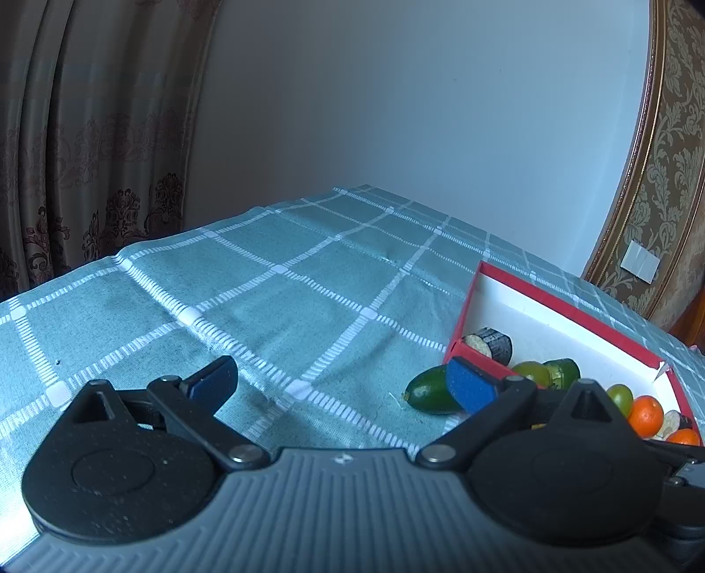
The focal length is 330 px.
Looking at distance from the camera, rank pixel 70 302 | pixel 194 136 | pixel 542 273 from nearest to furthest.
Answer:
1. pixel 70 302
2. pixel 542 273
3. pixel 194 136

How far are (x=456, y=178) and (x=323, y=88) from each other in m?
0.428

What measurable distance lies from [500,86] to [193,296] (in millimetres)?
856

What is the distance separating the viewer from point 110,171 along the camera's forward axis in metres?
0.658

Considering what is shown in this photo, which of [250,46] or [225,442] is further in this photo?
[250,46]

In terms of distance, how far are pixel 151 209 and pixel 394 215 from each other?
0.742 meters

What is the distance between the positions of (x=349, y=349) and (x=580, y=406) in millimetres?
157

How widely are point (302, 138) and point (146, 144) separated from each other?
1.418ft

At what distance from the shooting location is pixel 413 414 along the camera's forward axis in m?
0.183

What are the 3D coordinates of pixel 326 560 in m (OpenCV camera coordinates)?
(-0.002, 0.041, 0.034)

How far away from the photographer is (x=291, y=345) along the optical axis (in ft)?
0.678

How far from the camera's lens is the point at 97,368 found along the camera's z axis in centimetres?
13.8

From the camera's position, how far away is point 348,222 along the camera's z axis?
45.5cm

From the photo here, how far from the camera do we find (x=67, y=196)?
0.449 metres

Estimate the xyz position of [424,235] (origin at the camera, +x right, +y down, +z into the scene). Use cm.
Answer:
(12.8, -6.8, 49.8)

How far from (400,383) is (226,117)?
0.903 m

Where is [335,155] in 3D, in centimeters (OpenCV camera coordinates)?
(-2.0, -33.1, 84.1)

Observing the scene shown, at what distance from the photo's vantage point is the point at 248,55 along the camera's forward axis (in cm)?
74.1

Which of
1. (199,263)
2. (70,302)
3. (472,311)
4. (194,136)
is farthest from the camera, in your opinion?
(194,136)

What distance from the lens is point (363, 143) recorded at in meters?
0.813

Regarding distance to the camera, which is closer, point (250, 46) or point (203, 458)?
point (203, 458)

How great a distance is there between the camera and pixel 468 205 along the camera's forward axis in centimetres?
82.2

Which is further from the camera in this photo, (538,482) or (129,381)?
(129,381)
